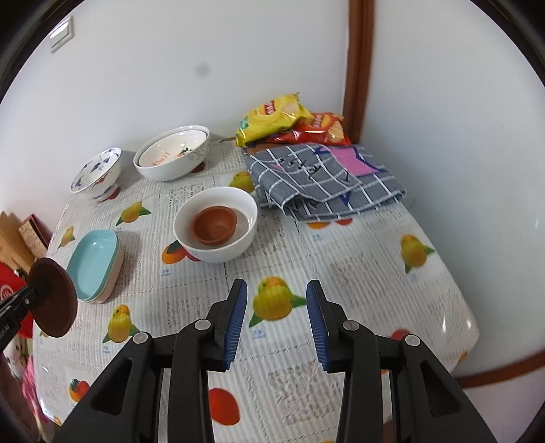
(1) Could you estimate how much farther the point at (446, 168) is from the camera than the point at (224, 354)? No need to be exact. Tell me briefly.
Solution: By about 27 cm.
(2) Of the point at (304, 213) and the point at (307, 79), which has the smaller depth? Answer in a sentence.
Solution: The point at (304, 213) sits closer.
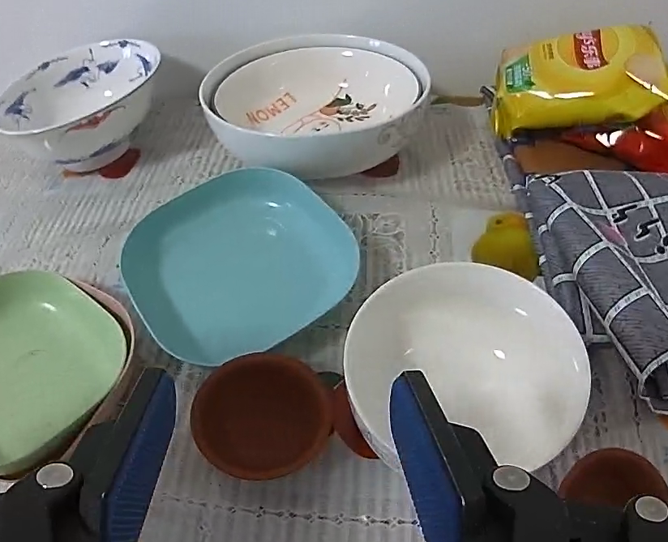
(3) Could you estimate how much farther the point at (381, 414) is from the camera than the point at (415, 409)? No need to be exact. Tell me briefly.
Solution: By about 12 cm.
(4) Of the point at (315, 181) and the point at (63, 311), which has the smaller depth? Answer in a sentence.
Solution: The point at (63, 311) sits closer.
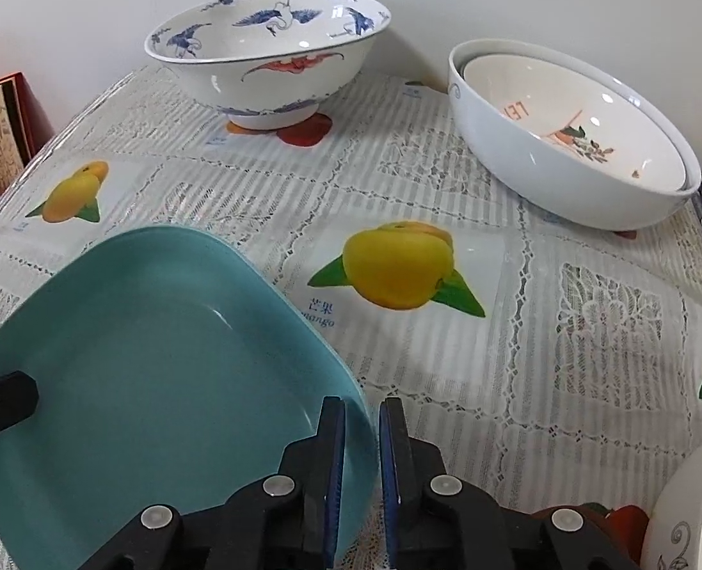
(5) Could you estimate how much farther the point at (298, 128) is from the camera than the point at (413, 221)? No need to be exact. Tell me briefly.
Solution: By about 6 cm.
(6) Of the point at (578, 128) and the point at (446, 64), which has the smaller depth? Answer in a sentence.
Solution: The point at (578, 128) sits closer.
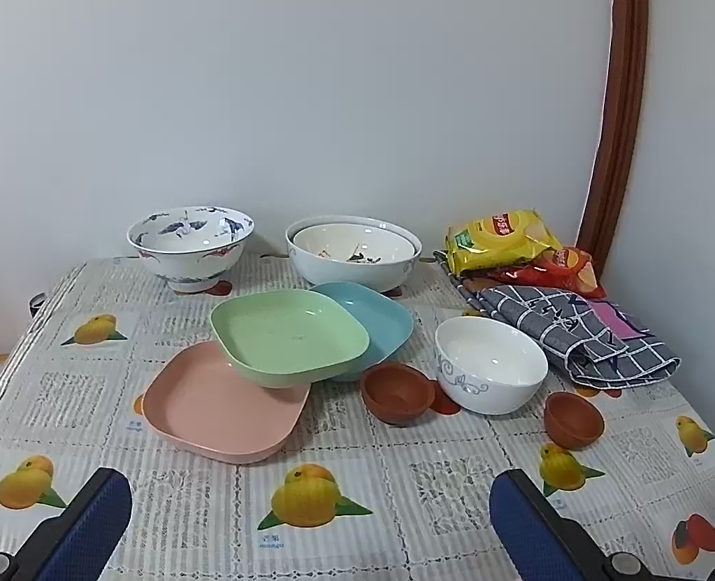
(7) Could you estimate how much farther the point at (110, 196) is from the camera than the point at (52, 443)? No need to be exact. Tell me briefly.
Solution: By about 31 cm.
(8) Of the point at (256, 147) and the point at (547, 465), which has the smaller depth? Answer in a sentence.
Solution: The point at (547, 465) sits closer.
